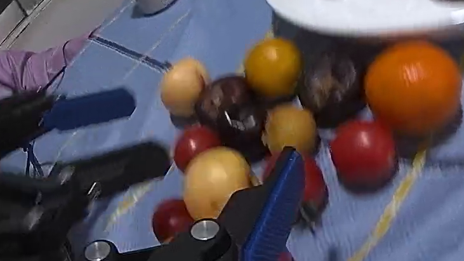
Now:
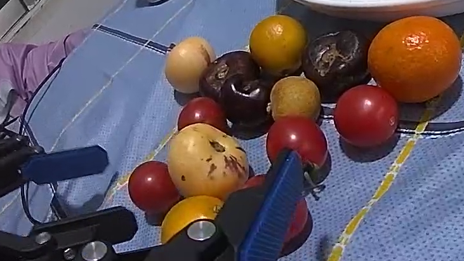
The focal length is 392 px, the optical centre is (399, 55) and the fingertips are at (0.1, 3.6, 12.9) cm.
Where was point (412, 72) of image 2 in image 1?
[410, 102]
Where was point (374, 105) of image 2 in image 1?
[372, 138]
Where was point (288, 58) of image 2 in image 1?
[283, 84]
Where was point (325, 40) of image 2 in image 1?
[321, 66]
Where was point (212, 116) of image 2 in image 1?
[208, 147]
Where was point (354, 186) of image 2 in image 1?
[352, 224]
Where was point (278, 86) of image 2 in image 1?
[274, 117]
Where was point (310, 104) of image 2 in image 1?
[306, 136]
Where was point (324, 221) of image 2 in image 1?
[322, 259]
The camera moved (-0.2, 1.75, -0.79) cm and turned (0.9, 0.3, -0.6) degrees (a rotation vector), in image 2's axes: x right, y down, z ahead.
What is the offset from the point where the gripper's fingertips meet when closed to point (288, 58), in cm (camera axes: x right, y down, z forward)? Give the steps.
Match in image 1: (283, 84)
Lens distortion: small
Without the rotation = (283, 84) rotated by (-0.9, -0.3, 0.6) degrees = (280, 89)
Parallax in y = 89 − 58 = 31 px
Pixels from centre = 89 − 55 = 34 px
Depth = (focal length × move down − pixels from centre × move ahead) / parallax = (392 × 1.75 − 34 × (-0.79)) / 31 = (686 − (-26.86)) / 31 = 712.86 / 31 = 23.0 cm
Right of the camera ≈ -6.7 cm
Down from the camera ≈ 0.2 cm
Offset = (right, down, depth) − fingertips = (-6.7, 0.2, 23.0) − (0.1, 3.6, 12.9) = (-6.8, -3.4, 10.1) cm
If I closed now, would that point be between the fingertips? no
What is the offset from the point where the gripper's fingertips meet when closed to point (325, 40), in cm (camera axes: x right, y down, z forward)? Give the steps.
Match in image 1: (321, 66)
Lens distortion: small
Without the rotation = (321, 66) rotated by (-0.9, -0.3, 0.6) degrees = (319, 71)
Parallax in y = 71 − 40 = 31 px
Pixels from centre = 71 − 55 = 16 px
Depth = (focal length × move down − pixels from centre × move ahead) / parallax = (392 × 1.75 − 16 × (-0.79)) / 31 = (686 − (-12.64)) / 31 = 698.64 / 31 = 22.5 cm
Right of the camera = (x − centre x) × depth / focal length = (325 − 399) × 22.5 / 392 = -4.2 cm
Down from the camera = (y − centre y) × depth / focal length = (40 − 55) × 22.5 / 392 = -0.9 cm
Offset = (right, down, depth) − fingertips = (-4.2, -0.9, 22.5) − (0.1, 3.6, 12.9) = (-4.3, -4.5, 9.6) cm
If I closed now, would that point be between the fingertips? no
